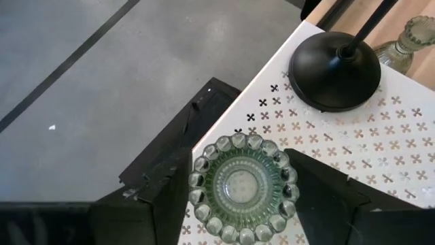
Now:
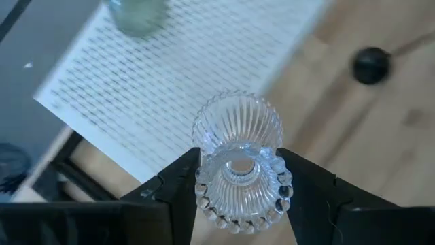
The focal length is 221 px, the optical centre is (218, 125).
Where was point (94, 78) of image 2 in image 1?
out of view
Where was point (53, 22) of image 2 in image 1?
[84, 90]
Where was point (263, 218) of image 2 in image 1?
moved
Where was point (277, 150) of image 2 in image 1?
on the gripper
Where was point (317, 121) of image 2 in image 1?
out of view
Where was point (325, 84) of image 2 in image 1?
out of view
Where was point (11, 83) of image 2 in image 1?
[30, 147]
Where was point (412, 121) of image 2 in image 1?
out of view
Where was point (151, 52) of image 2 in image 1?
out of view
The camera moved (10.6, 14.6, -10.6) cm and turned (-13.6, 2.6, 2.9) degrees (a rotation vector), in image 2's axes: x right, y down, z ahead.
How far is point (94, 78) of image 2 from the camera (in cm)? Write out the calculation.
Match in image 1: out of view, so can't triangulate
Depth by eye ~ 26.4 cm
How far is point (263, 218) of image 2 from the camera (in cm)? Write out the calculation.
Match in image 1: it moved, so can't triangulate
Depth by eye ~ 8.9 cm
